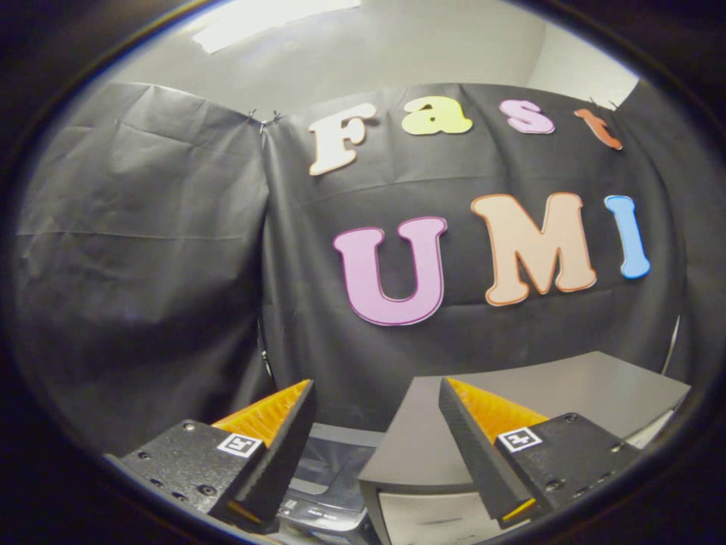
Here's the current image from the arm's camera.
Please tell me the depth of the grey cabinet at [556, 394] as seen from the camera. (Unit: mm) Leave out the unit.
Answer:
201
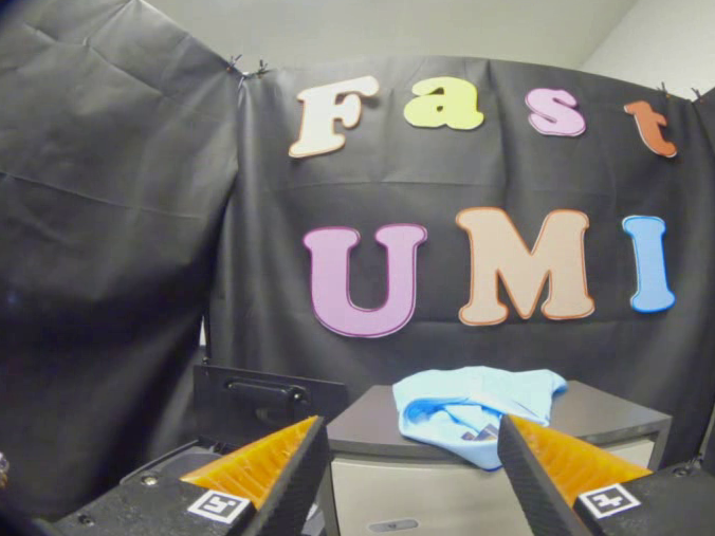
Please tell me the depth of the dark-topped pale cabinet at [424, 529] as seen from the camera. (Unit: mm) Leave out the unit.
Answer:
242
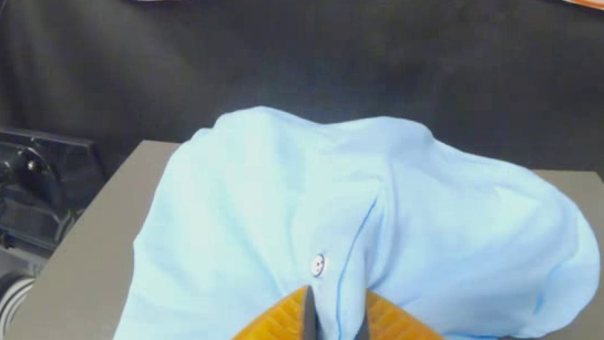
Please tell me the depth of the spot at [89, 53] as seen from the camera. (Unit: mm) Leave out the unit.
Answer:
412
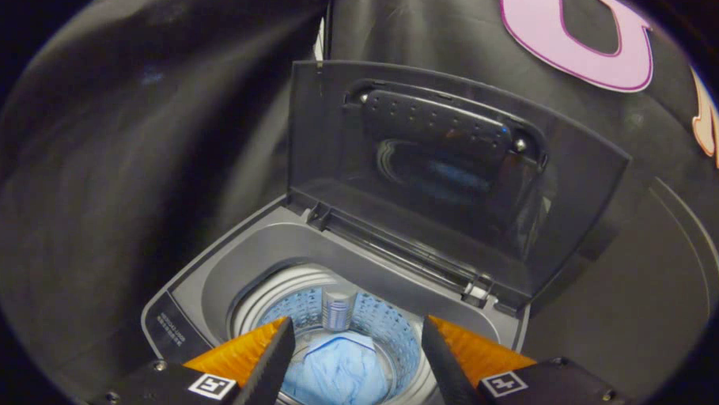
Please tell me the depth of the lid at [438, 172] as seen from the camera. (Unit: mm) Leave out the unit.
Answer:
227
